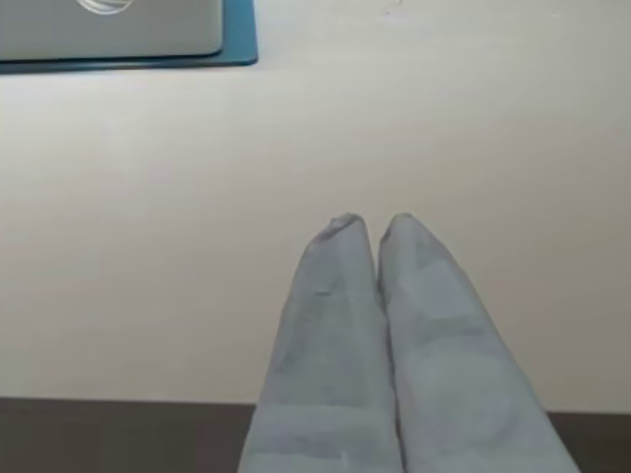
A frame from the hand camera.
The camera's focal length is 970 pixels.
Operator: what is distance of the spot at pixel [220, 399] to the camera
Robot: 0.384 m
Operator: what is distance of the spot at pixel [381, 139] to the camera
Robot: 0.556 m
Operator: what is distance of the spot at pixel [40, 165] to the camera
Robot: 0.526 m
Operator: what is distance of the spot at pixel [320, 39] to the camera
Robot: 0.663 m
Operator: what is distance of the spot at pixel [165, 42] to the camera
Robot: 0.621 m
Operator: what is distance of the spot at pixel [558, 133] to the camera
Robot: 0.566 m
